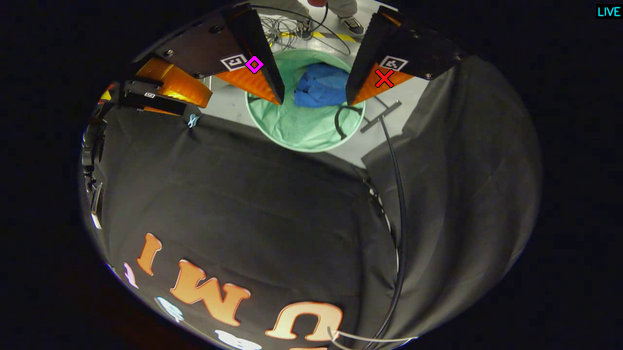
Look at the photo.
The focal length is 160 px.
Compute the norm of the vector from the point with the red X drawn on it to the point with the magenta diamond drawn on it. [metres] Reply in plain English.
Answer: Straight line: 0.098 metres.
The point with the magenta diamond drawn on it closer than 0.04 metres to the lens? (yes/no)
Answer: No.
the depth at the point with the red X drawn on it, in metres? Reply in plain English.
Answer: Depth: 0.092 metres.
